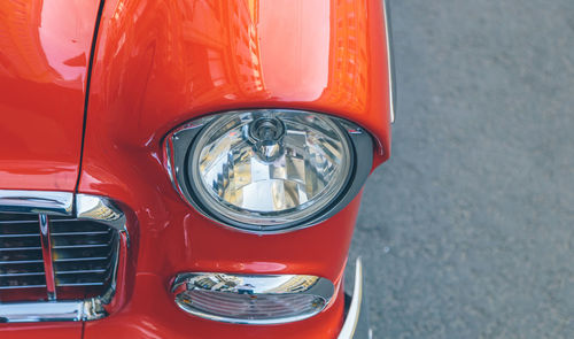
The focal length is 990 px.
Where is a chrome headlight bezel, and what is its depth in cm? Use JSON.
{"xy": [185, 185], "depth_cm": 110.2}
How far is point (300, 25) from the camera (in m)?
1.088
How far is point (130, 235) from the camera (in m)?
1.163
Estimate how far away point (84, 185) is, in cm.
110.9
